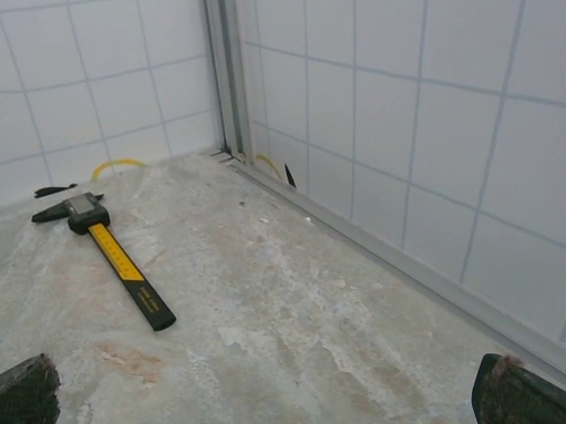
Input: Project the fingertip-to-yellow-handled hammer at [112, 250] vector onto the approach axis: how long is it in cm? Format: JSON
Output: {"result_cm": 23.9}
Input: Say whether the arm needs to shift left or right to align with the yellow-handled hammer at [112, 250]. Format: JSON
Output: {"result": "left"}
